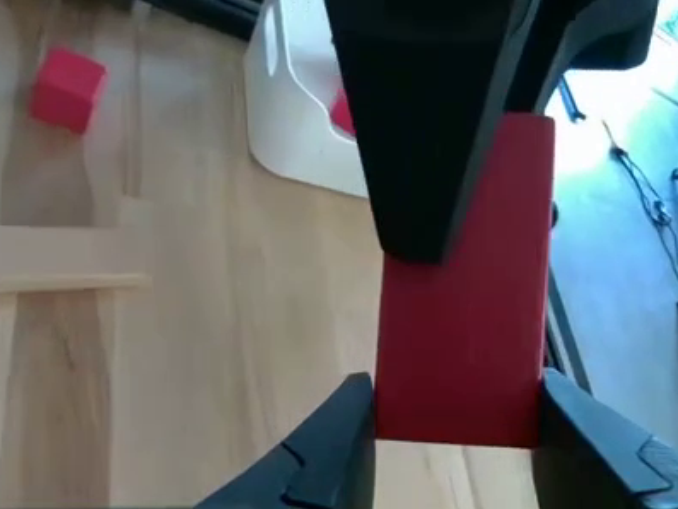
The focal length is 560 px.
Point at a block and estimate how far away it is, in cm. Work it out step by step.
Location: (461, 306)
Edge pixels: (383, 272), (547, 282)
Apparent span = √((547 − 383)² + (282 − 272)²) = 164 px
True span ≈ 3.0 cm
Distance from the camera = focal length × true span / apparent span = 560 × 3.0 / 164 = 10.2 cm
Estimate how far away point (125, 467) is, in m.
0.265
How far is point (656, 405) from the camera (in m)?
2.286
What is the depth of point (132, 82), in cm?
36.5
